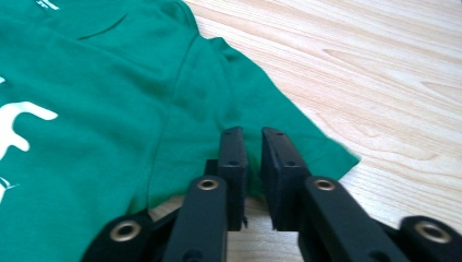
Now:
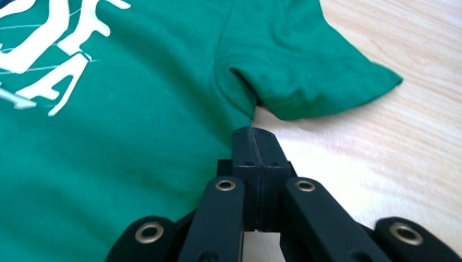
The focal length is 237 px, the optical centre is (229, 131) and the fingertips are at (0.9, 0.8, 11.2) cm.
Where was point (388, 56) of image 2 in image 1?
[335, 131]
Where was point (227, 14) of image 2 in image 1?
[167, 110]
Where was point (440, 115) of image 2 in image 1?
[393, 200]
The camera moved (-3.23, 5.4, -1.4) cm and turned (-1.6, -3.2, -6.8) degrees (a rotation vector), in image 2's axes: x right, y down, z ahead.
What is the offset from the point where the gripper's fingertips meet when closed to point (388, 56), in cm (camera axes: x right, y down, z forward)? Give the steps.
In image 1: (335, 131)
Lens distortion: small
Without the rotation = (335, 131) rotated by (1.6, 3.2, 6.8) degrees = (351, 138)
Parallax in y = 138 − 56 = 82 px
Pixels from centre = 138 − 131 = 7 px
Depth = (focal length × move down − pixels from centre × move ahead) ÷ parallax = (237 × 5.4 − 7 × (-1.4)) ÷ 82 = (1279.8 − (-9.8)) ÷ 82 = 1289.6 ÷ 82 = 15.7 cm
Right of the camera = (x − centre x) × depth ÷ focal length = (388 − 229) × 15.7 ÷ 237 = 10.5 cm
Down from the camera = (y − centre y) × depth ÷ focal length = (56 − 131) × 15.7 ÷ 237 = -5.0 cm
From the fingertips = (right, down, depth) − fingertips = (10.5, -5.0, 15.7) − (0.9, 0.8, 11.2) = (9.6, -5.8, 4.5) cm
Between the fingers? no
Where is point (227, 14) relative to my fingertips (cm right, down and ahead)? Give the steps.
In image 1: (167, 110)
Lens distortion: small
Without the rotation = (167, 110) rotated by (1.6, 3.2, 6.8) degrees = (184, 97)
Parallax in y = 97 − 14 = 83 px
Pixels from centre = 97 − 131 = -34 px
Depth = (focal length × move down − pixels from centre × move ahead) ÷ parallax = (237 × 5.4 − (-34) × (-1.4)) ÷ 83 = (1279.8 − 47.6) ÷ 83 = 1232.2 ÷ 83 = 14.8 cm
Right of the camera = (x − centre x) × depth ÷ focal length = (227 − 229) × 14.8 ÷ 237 = -0.1 cm
Down from the camera = (y − centre y) × depth ÷ focal length = (14 − 131) × 14.8 ÷ 237 = -7.3 cm
From the fingertips = (right, down, depth) − fingertips = (-0.1, -7.3, 14.8) − (0.9, 0.8, 11.2) = (-1.0, -8.1, 3.6) cm
Between the fingers? no
